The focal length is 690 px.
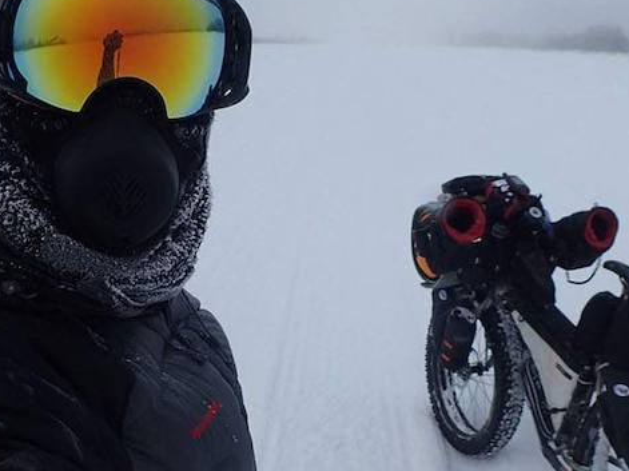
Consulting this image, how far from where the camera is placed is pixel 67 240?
890 mm

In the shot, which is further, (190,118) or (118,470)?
(190,118)

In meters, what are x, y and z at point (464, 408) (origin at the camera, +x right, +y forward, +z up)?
(0.80, 3.73, -0.93)

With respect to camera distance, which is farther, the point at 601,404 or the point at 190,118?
the point at 601,404

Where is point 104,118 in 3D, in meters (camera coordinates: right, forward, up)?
(-0.31, 1.00, 0.17)

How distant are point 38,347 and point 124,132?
34cm

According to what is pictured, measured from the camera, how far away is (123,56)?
1057 millimetres

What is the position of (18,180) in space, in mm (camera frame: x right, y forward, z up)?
(-392, 888, 73)

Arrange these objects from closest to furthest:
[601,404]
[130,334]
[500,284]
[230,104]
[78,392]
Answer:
1. [78,392]
2. [130,334]
3. [230,104]
4. [601,404]
5. [500,284]

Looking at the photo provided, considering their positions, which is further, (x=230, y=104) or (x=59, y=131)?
(x=230, y=104)

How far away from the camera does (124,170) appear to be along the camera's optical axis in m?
0.93

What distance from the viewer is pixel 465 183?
3.27 metres

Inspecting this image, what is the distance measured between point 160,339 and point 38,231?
0.28 meters

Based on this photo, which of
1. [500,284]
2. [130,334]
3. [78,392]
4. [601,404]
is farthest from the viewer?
[500,284]

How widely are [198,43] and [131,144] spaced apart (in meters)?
0.31

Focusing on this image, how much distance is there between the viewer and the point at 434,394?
141 inches

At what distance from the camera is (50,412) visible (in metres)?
0.75

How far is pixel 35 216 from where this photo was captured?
2.85 feet

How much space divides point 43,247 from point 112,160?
0.50 feet

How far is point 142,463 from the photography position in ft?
2.87

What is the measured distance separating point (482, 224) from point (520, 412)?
36.2 inches

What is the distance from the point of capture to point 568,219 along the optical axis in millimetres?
3026

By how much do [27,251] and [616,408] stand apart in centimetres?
216
